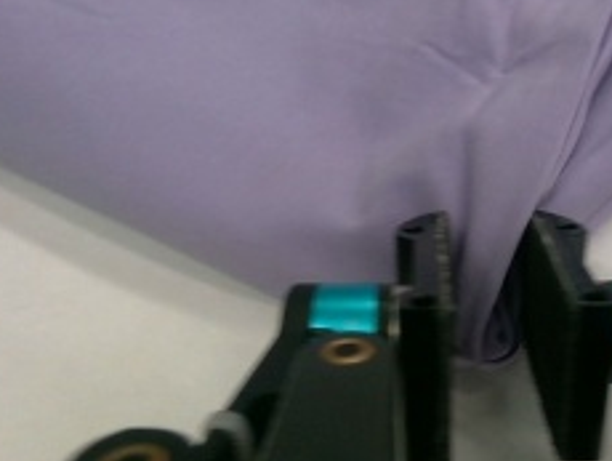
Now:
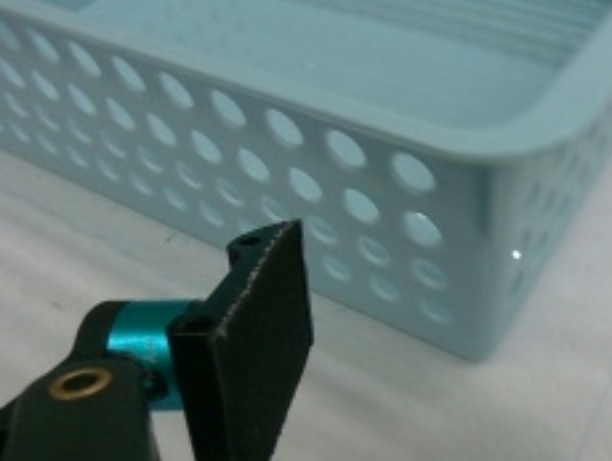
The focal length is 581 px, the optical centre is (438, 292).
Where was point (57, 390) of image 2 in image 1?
on the gripper
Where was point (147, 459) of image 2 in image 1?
on the gripper
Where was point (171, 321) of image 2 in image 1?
on the gripper
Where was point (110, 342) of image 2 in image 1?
on the gripper
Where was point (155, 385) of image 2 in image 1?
on the gripper
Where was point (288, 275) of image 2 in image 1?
on the gripper
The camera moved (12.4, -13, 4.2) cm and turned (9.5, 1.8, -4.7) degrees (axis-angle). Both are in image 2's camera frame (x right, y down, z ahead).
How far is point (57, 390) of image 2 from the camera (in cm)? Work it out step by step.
In image 1: it moves with the camera, so can't triangulate
Depth ~ 6.7 cm
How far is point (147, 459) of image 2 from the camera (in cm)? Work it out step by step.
In image 1: it moves with the camera, so can't triangulate
Depth ~ 5.7 cm
